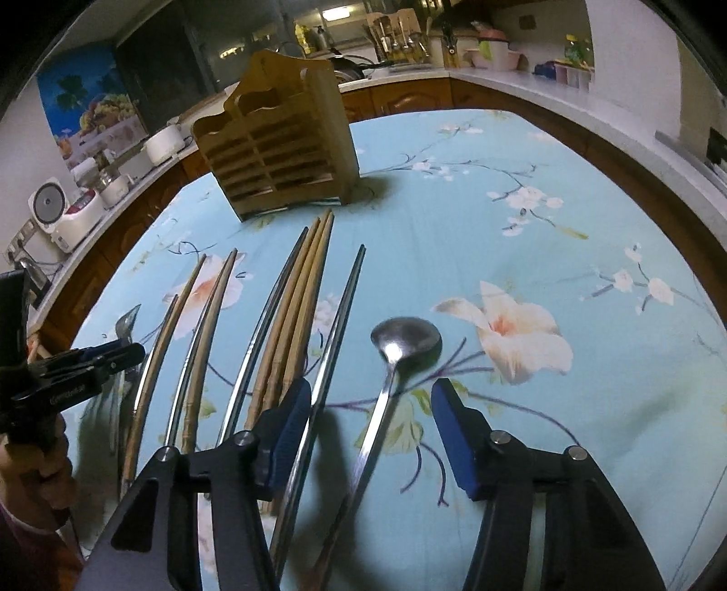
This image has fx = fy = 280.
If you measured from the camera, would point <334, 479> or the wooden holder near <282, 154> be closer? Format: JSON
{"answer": "point <334, 479>"}
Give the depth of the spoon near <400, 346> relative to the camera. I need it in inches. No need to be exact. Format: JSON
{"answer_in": 5}
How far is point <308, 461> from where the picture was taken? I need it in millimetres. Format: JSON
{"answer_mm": 116}
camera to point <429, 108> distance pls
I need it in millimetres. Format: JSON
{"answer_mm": 997}
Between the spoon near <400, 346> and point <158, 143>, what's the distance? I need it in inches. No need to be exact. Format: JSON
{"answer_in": 76}
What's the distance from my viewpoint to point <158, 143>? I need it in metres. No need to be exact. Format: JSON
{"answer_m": 1.11}
